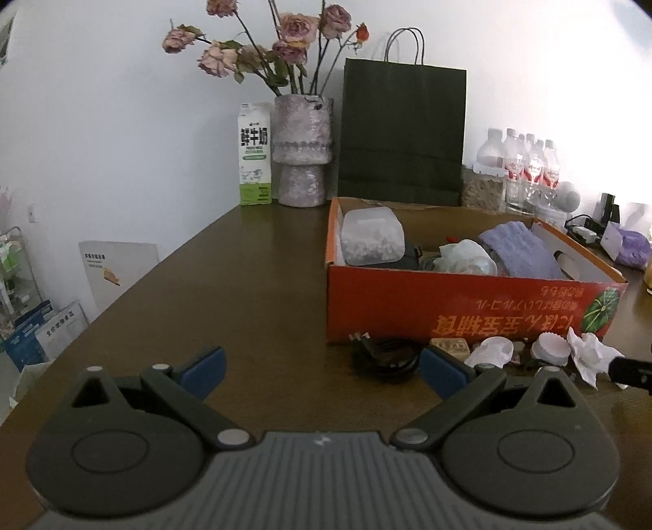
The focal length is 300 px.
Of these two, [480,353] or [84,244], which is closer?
[480,353]

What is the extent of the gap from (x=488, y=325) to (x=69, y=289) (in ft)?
4.98

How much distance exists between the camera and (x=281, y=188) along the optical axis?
655 mm

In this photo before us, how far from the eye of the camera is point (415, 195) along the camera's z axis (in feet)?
1.96

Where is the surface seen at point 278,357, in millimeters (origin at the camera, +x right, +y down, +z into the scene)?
(-37, 68, 239)

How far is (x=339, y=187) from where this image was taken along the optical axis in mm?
617

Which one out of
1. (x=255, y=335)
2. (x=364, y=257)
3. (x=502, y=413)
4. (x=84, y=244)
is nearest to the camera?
(x=502, y=413)

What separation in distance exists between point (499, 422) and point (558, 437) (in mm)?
16

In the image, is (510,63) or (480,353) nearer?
(480,353)

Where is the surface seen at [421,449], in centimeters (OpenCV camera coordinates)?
(2.1, 3.8, 5.5)

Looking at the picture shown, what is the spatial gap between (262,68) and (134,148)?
1.601 feet

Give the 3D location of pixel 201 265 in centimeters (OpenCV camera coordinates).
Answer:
(-16.5, -1.0, 38.7)

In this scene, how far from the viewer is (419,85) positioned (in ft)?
1.66

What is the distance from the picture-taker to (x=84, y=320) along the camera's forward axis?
1084mm

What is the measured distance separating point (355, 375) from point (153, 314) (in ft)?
0.70

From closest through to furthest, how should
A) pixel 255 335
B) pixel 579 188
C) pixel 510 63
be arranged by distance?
pixel 255 335 → pixel 510 63 → pixel 579 188

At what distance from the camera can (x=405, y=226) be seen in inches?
16.80

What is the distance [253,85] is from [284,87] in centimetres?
13.1

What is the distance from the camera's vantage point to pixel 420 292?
217 mm

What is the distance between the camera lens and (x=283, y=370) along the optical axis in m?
0.23

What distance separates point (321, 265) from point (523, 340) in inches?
10.08

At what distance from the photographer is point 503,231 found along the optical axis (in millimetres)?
330

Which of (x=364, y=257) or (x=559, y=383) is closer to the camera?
(x=559, y=383)
